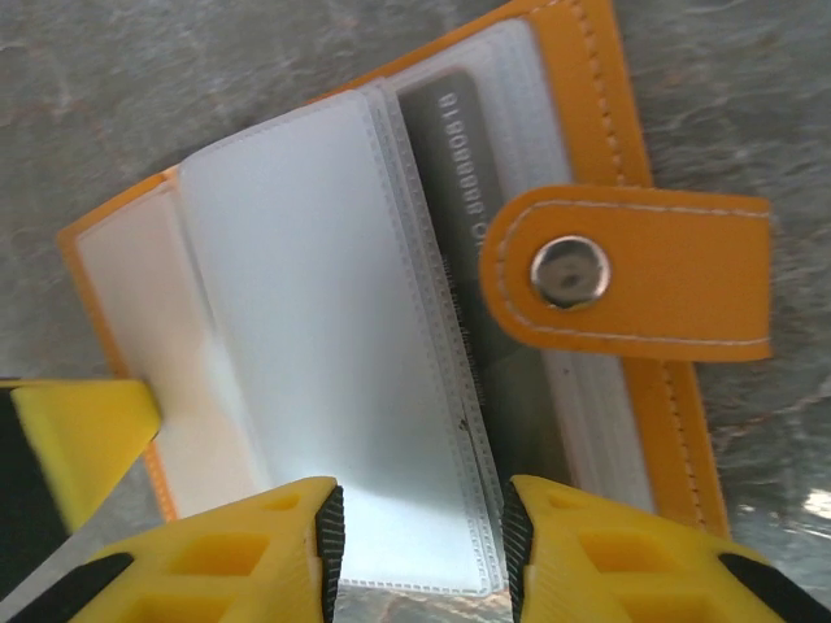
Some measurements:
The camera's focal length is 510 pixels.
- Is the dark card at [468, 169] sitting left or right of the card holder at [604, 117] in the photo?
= left
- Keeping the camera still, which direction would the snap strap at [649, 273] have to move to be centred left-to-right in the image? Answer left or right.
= left
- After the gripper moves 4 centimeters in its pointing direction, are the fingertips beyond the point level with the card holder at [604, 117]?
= yes
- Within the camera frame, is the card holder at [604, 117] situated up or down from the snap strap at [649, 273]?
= up
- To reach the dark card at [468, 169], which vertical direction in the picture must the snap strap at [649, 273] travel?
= up
